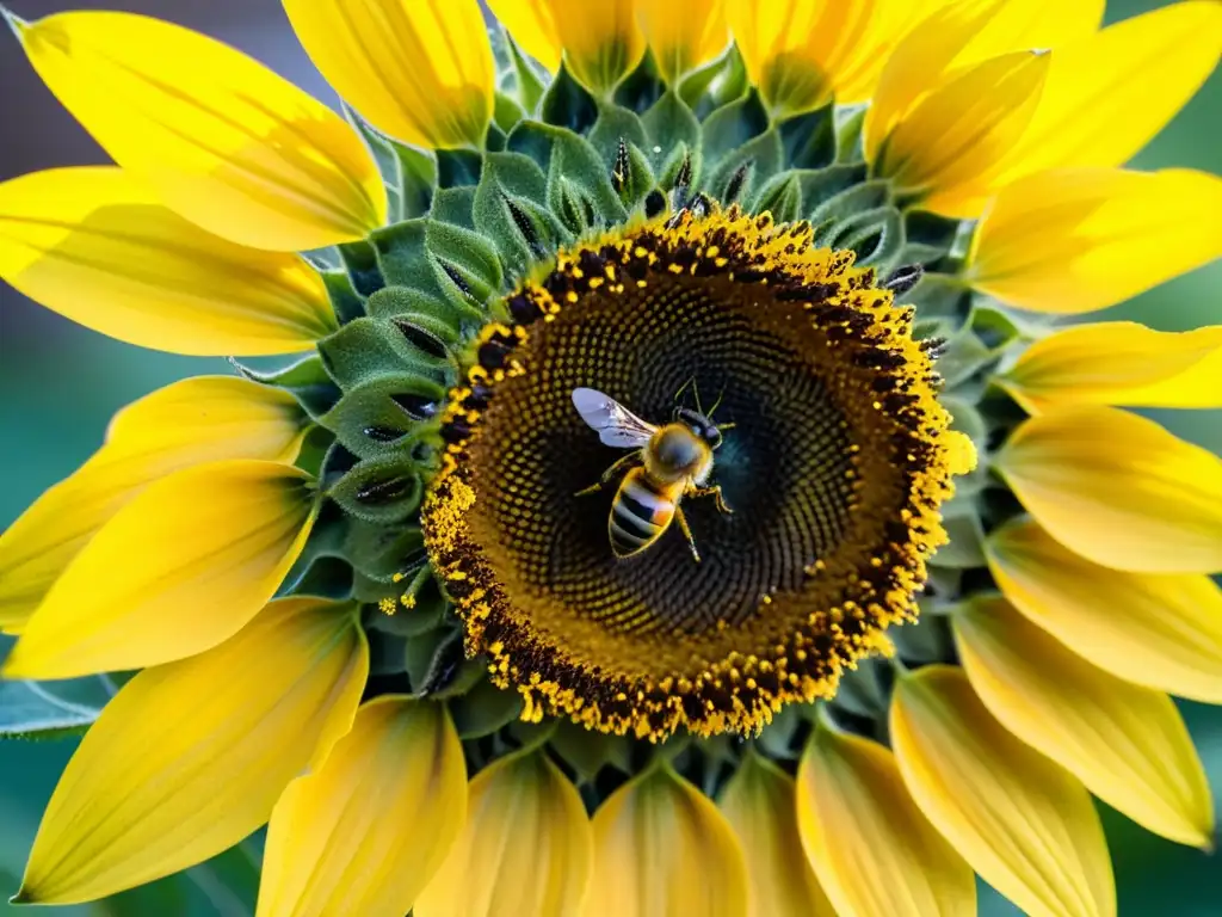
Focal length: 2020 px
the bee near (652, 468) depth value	7.3 inches
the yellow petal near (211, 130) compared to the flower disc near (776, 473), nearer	the yellow petal
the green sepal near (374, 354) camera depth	7.2 inches
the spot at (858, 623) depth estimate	7.6 inches
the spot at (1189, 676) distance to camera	7.4 inches
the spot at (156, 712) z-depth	7.0 inches
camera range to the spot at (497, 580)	7.4 inches
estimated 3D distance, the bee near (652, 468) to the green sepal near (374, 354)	1.1 inches
